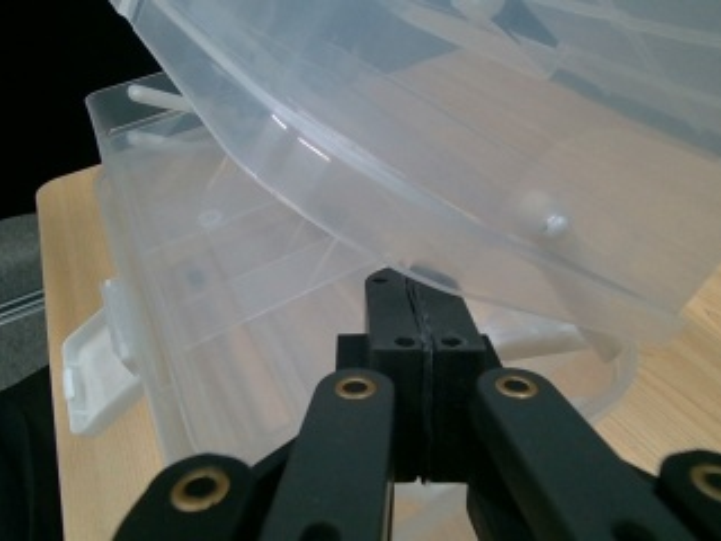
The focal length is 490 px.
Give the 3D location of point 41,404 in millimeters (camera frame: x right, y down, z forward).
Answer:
(-248, 104, 381)

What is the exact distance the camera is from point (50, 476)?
31.5 cm

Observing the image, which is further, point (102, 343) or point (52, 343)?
point (52, 343)

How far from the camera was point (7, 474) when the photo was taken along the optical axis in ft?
0.993

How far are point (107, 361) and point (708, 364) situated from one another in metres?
0.357

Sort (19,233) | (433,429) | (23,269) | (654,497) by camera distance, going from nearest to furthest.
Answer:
(654,497)
(433,429)
(23,269)
(19,233)

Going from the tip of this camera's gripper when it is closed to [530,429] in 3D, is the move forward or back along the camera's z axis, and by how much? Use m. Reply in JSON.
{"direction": "back", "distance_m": 0.052}

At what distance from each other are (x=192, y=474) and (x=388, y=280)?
0.066 meters

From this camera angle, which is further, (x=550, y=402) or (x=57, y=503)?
(x=57, y=503)

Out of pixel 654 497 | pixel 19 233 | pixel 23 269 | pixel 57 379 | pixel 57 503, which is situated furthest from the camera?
pixel 19 233

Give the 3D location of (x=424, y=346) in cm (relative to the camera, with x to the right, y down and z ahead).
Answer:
(1.1, 1.3, 8.1)

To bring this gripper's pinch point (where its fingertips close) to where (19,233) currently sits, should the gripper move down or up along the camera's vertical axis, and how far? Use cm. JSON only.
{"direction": "up", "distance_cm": 12.8}

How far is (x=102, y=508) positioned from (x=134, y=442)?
0.128 ft

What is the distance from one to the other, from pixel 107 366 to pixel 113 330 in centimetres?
3.5

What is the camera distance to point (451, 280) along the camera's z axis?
106 mm

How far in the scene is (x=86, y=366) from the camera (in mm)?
268

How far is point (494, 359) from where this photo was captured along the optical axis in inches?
3.30

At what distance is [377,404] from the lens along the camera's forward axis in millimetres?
66

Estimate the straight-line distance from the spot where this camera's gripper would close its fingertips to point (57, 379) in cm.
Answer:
32.9

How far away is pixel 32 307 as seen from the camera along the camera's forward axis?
1347 millimetres

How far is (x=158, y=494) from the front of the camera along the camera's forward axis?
0.173 feet

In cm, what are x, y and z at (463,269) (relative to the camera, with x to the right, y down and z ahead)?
(2.2, 0.0, 10.5)

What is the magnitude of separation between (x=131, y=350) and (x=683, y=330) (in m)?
0.336

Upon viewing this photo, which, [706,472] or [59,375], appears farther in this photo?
[59,375]

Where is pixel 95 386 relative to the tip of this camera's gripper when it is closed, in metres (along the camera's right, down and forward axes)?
(-0.148, 0.054, 0.142)

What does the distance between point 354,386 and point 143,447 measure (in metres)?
0.277

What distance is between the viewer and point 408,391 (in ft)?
0.262
